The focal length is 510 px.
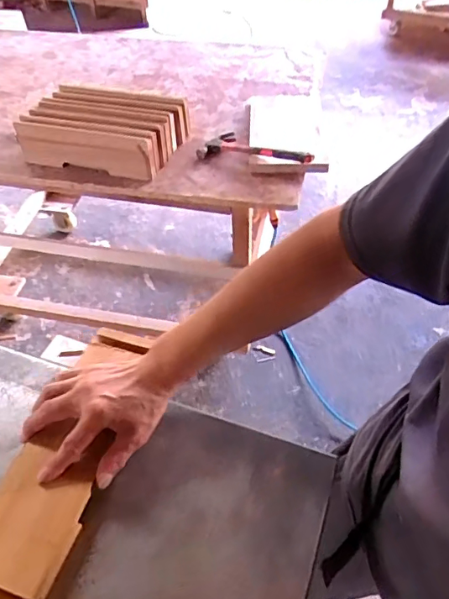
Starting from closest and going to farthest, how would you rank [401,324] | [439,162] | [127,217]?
1. [439,162]
2. [401,324]
3. [127,217]

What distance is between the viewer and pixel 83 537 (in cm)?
48.7

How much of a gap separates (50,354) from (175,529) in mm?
1379

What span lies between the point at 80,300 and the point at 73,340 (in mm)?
194

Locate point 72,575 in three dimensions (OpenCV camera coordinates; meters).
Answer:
(-0.140, 0.254, 0.465)

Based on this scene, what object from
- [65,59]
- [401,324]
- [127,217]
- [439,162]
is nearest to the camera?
[439,162]

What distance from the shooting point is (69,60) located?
5.242 ft

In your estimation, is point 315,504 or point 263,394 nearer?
point 315,504

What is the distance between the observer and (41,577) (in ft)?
1.502

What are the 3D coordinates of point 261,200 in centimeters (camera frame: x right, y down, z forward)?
(7.6, -20.5, 104.6)

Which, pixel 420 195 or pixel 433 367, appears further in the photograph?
pixel 433 367

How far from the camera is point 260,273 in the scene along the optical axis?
1.727 ft

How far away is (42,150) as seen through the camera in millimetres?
1156

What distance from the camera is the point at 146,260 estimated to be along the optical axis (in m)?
1.333

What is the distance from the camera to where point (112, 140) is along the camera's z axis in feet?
3.528

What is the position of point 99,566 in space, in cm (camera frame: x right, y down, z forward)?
(-11.7, 25.0, 47.3)

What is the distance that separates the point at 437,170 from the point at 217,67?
1247mm

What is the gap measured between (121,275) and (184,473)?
1.651 meters

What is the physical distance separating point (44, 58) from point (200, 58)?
506mm

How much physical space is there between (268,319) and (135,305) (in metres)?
1.425

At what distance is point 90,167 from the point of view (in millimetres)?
1138

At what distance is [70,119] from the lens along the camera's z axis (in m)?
1.119

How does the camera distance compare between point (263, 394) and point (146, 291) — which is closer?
point (263, 394)
